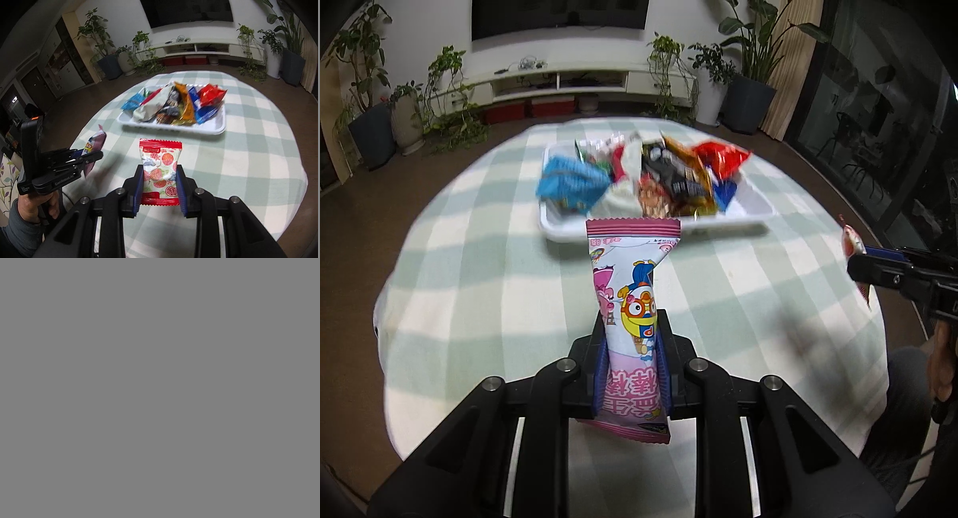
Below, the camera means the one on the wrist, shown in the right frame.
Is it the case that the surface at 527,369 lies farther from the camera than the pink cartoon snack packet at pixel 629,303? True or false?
True.
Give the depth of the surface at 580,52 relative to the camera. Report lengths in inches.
56.7
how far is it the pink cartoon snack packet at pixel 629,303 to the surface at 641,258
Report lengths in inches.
0.8
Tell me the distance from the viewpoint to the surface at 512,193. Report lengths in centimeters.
28.8
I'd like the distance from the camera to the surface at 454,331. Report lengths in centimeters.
16.8
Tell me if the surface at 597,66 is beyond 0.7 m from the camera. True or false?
True.
